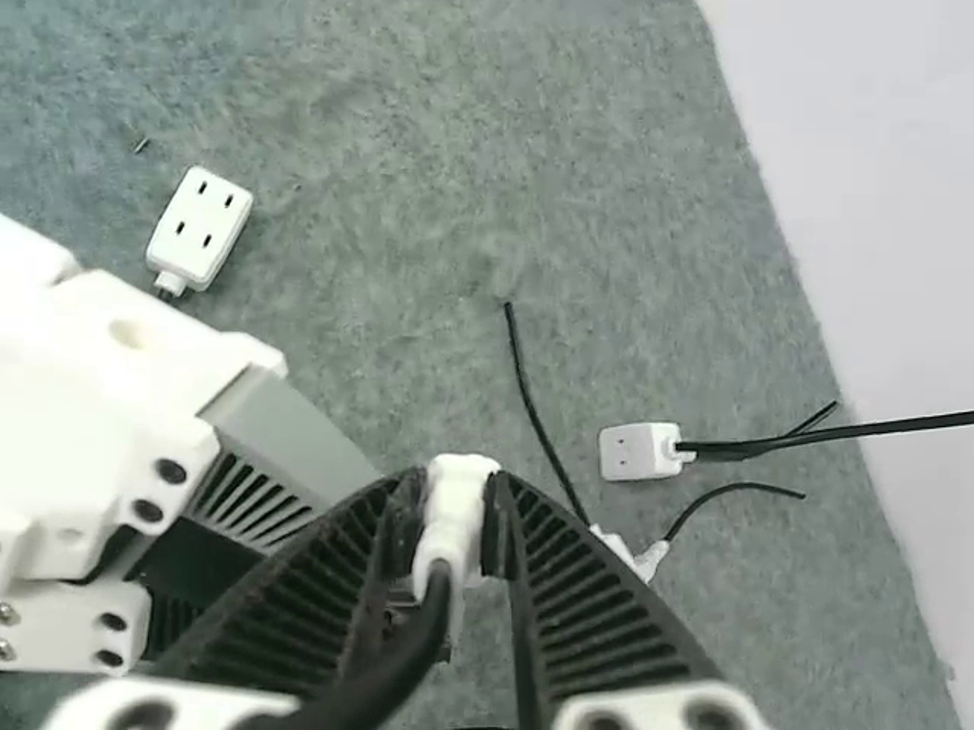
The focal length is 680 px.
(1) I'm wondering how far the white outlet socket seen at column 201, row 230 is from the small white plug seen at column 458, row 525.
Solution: About 241 millimeters.
